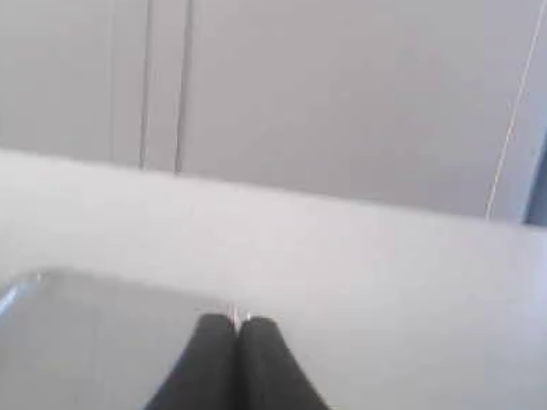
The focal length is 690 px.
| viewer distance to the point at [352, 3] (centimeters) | 105.2 |
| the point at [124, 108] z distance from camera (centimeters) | 113.0 |
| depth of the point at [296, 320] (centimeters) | 54.3 |
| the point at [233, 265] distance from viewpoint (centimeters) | 61.4 |
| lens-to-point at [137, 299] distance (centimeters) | 54.2 |
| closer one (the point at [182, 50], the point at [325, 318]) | point at [325, 318] |
